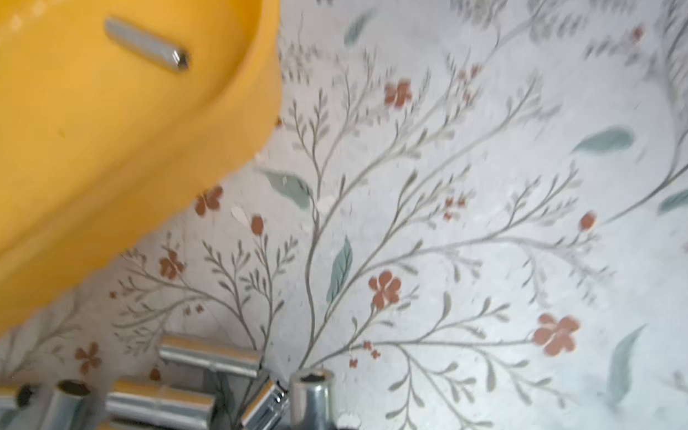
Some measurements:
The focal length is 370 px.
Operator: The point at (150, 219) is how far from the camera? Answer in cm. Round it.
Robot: 15 cm
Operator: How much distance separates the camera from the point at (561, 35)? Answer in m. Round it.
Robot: 0.19 m
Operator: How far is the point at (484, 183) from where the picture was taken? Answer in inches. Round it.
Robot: 7 in
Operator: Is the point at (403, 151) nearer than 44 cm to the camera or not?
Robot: yes
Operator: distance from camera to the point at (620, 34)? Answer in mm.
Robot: 188 mm
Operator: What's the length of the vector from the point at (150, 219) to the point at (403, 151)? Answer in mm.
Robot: 116 mm
